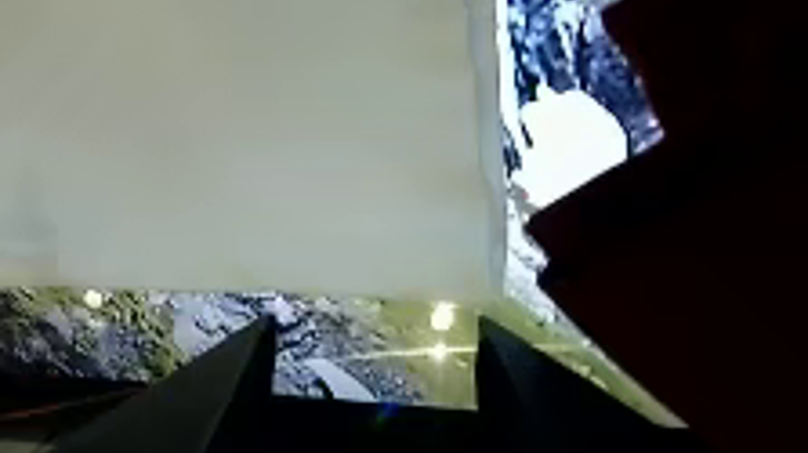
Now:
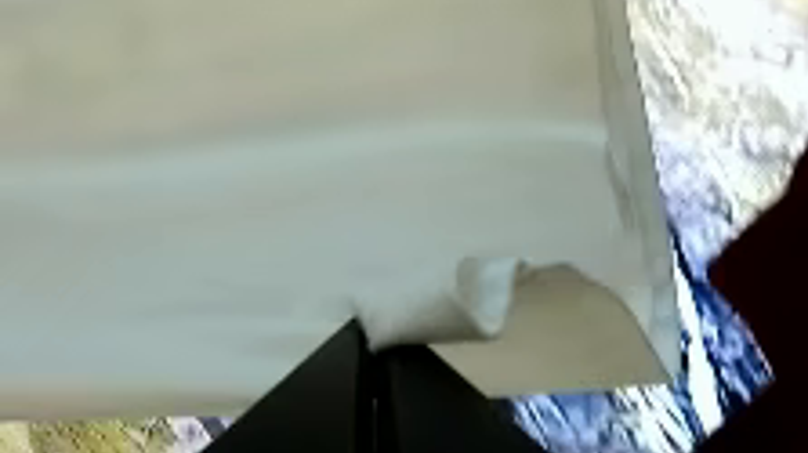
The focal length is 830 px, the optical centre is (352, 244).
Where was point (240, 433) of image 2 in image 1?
on the gripper
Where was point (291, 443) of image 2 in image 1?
on the gripper
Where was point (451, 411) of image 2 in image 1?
on the gripper
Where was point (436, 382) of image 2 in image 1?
on the gripper
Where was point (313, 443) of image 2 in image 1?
on the gripper
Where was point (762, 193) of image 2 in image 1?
out of view
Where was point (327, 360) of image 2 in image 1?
on the gripper
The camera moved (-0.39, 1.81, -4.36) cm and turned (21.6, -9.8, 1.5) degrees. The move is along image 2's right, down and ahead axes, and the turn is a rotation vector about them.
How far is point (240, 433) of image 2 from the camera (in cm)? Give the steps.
Same point in image 1: it moves with the camera, so can't triangulate
Estimated depth: about 11.3 cm
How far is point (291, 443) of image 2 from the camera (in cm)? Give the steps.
Same point in image 1: it moves with the camera, so can't triangulate
Estimated depth: about 11.0 cm
